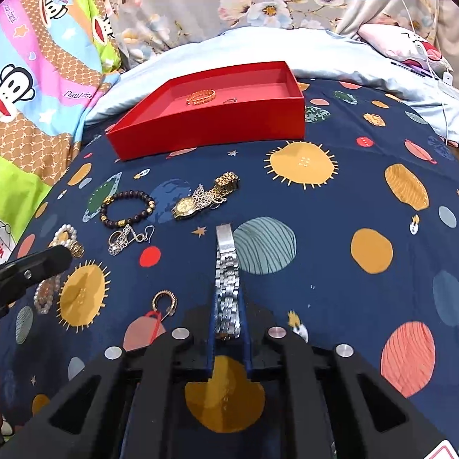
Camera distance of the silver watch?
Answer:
0.115 meters
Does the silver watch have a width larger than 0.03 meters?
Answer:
No
